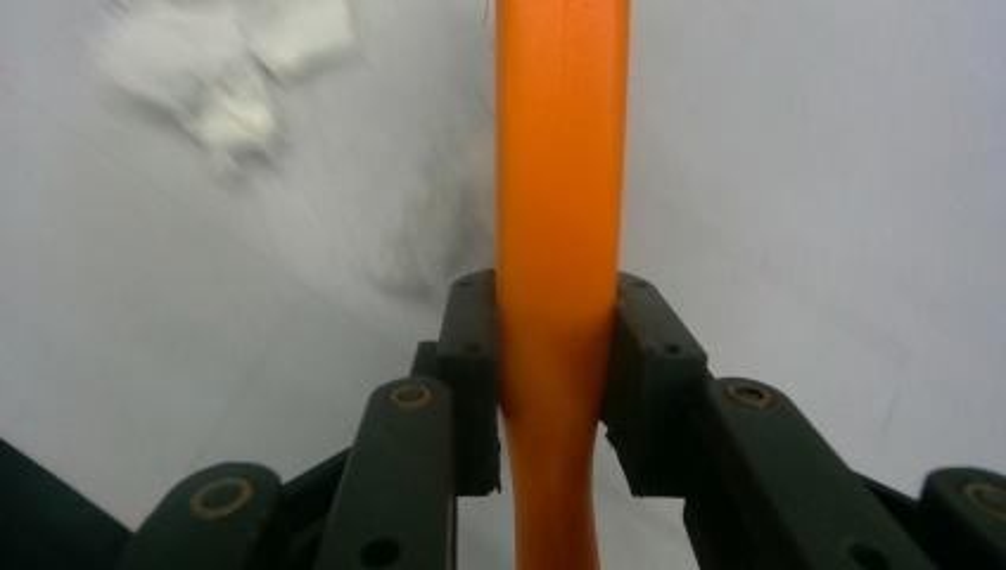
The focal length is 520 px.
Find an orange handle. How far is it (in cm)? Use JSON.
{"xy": [563, 36], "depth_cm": 7.9}
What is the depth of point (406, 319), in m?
0.183
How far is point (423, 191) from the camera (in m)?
0.183
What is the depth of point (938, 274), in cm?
17.5
